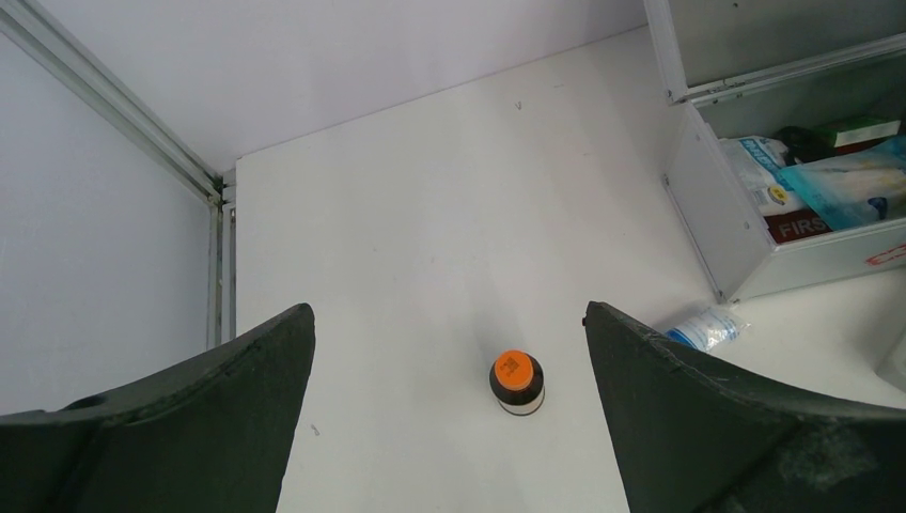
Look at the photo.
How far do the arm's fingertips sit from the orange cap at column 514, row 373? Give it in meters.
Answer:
Something like 0.213 meters.
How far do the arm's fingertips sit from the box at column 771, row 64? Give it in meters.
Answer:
Something like 0.447 meters.
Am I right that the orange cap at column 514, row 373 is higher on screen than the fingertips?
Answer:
No.
